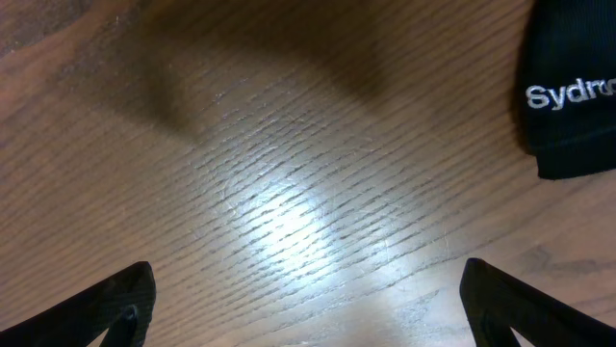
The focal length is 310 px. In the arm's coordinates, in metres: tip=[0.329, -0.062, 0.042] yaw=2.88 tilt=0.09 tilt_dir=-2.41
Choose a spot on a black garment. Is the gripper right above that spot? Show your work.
Black garment: at (568, 63)
Spot straight below the gripper: (299, 207)
Error right in the picture ≈ 0.101 m
Error up in the picture ≈ 0.065 m
Picture right, in the arm's axes = (cos(yaw), sin(yaw)) = (cos(2.88), sin(2.88)) = (-0.966, 0.259)
Picture up, in the arm's axes = (-sin(yaw), cos(yaw)) = (-0.259, -0.966)
Move = error right × picture right + error up × picture up = 0.101 × (-0.966, 0.259) + 0.065 × (-0.259, -0.966) = (-0.114, -0.037) m
Goal = tip + move = (0.329, -0.062) + (-0.114, -0.037) = (0.215, -0.099) m
Length of the move = √((-0.114)² + (-0.037)²) = 0.120 m
Lined up (within 0.02 m)? 0.120 ≥ 0.02, so no
